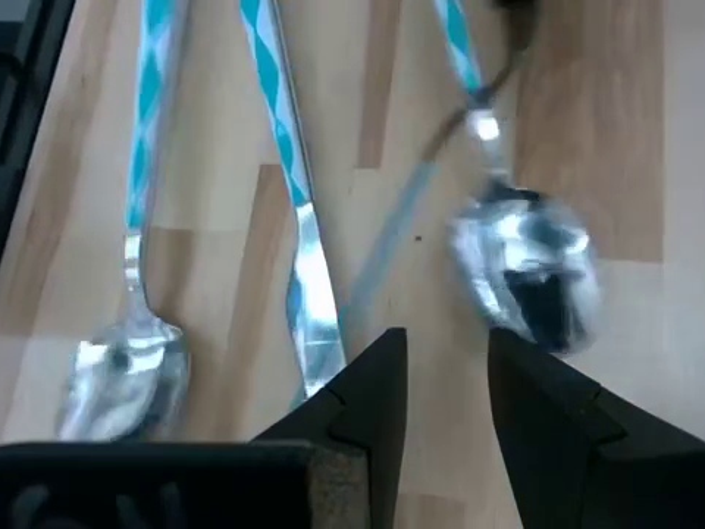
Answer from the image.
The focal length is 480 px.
Prompt: Do you know how far the fingertips are from the spoon at (523, 272)? Use mm. Just the number.
Response: 35

